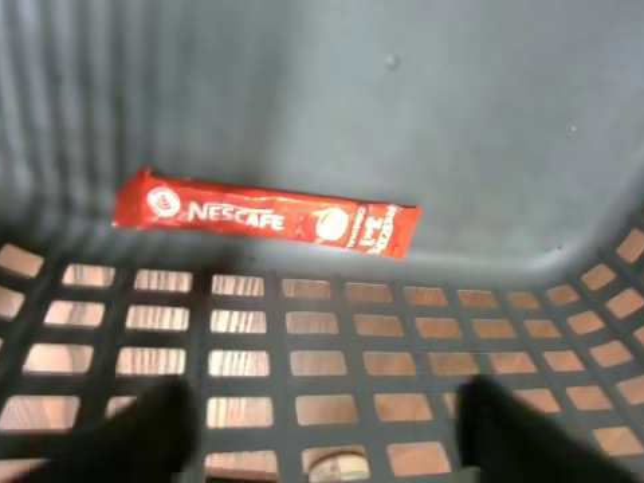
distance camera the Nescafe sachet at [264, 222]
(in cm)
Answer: Roughly 22.7 cm from the viewpoint.
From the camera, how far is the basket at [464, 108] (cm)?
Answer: About 21.1 cm from the camera.
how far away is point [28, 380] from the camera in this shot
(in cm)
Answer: Around 17.6 cm.
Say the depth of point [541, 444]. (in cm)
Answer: Close to 6.3 cm.
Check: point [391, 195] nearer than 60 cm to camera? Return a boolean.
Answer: True
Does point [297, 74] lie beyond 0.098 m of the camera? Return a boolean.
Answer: True
